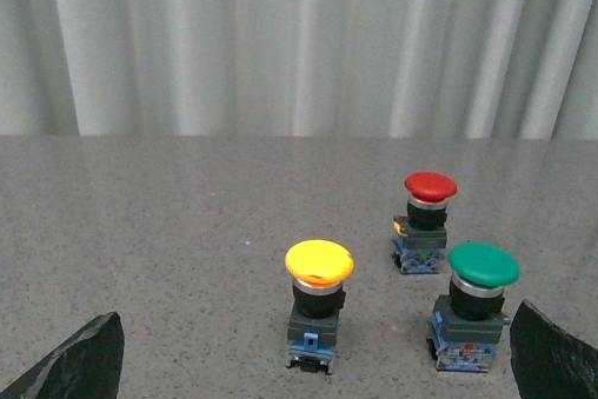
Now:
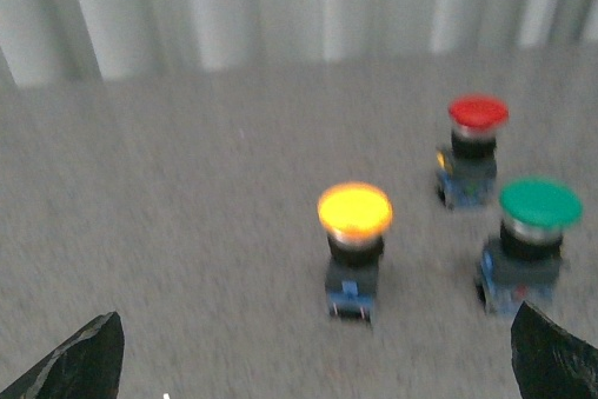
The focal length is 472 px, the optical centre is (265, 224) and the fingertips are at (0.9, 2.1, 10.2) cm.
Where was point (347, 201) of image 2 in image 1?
[313, 253]
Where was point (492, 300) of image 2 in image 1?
[443, 358]
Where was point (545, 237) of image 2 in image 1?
[489, 295]
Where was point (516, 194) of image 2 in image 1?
[463, 255]
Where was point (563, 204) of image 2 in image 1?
[504, 265]
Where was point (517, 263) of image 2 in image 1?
[464, 322]
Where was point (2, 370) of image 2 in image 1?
out of view
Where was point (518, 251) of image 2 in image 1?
[465, 310]
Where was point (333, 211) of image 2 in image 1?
[299, 261]
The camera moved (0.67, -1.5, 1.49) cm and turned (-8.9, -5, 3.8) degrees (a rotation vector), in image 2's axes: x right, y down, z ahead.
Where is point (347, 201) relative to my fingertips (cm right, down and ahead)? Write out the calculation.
Match in image 1: (313, 253)
Lens distortion: small
Without the rotation = (313, 253) rotated by (8.9, 5, -3.8) degrees = (355, 175)
Shift in y = 175 - 201 = -26 px
Pixels from centre = 175 - 224 = -49 px
Depth = (focal length · move down - pixels from centre · move ahead) / shift = (472 · (-1.5) - (-49) · 1.49) / (-26) = (-708 - (-73.01)) / (-26) = -634.99 / (-26) = 24.4 cm
Right of the camera = (x - centre x) · depth / focal length = (347 - 265) · 24.4 / 472 = 4.2 cm
Down from the camera = (y - centre y) · depth / focal length = (201 - 224) · 24.4 / 472 = -1.2 cm
From the fingertips = (right, down, depth) - fingertips = (4.2, -1.2, 24.4) - (0.9, 2.1, 10.2) = (3.3, -3.3, 14.2) cm
Would closing now pinch that exact spot? no
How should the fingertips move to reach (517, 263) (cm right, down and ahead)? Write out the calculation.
Match in image 1: (464, 322)
Lens distortion: small
Without the rotation = (464, 322) rotated by (8.9, 5, -3.8) degrees = (514, 235)
Shift in y = 235 - 263 = -28 px
Pixels from centre = 235 - 224 = 11 px
Depth = (focal length · move down - pixels from centre · move ahead) / shift = (472 · (-1.5) - 11 · 1.49) / (-28) = (-708 - 16.39) / (-28) = -724.39 / (-28) = 25.9 cm
Right of the camera ≈ 14.0 cm
Down from the camera ≈ 2.1 cm
From the fingertips = (right, down, depth) - fingertips = (14.0, 2.1, 25.9) - (0.9, 2.1, 10.2) = (13.1, 0.0, 15.7) cm
Would closing now pinch that exact spot? no
